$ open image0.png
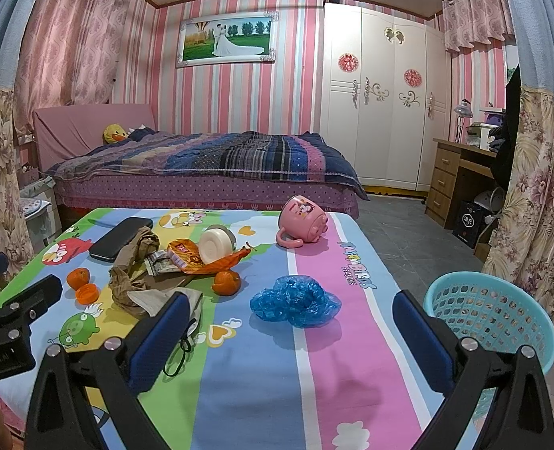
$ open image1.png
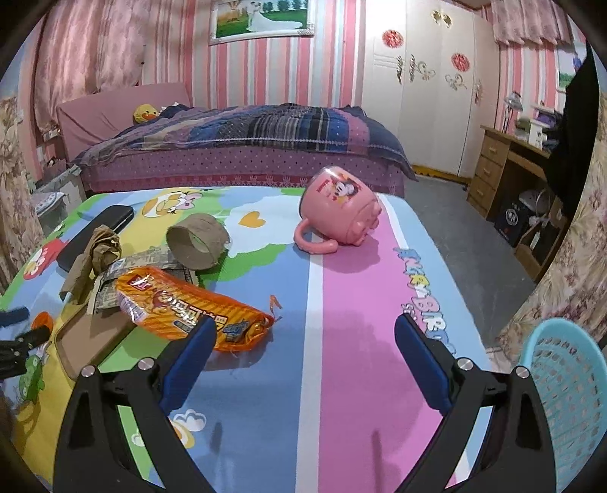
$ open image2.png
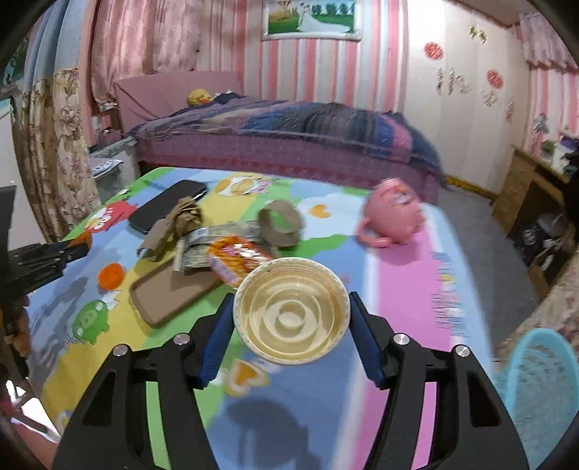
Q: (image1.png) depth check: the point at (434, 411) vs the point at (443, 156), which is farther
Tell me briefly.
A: It's the point at (443, 156).
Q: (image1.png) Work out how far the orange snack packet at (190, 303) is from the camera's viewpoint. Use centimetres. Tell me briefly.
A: Maybe 17.2 cm.
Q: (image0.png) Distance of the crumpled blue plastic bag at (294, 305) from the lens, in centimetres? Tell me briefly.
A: About 26.3 cm.
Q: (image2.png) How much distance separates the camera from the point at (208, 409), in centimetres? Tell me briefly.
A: Roughly 12.7 cm from the viewpoint.
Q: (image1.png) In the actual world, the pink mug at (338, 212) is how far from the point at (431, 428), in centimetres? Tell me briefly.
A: I'd say 21.2 cm.
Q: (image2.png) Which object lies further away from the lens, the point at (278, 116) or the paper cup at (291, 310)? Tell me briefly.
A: The point at (278, 116).
